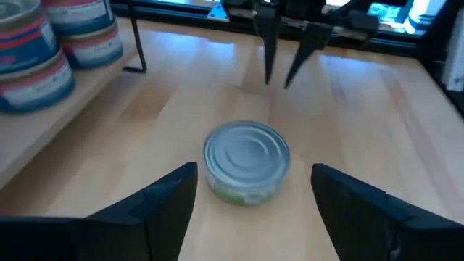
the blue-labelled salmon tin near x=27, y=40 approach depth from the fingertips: 11.1 centimetres
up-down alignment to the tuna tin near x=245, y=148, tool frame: 3.6 centimetres down
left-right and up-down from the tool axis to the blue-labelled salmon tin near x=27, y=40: 18.2 centimetres left, 6.2 centimetres up
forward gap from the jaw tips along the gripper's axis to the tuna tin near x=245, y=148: 11.3 centimetres
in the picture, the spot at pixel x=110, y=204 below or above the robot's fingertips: below
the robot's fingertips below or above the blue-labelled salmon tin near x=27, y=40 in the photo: below
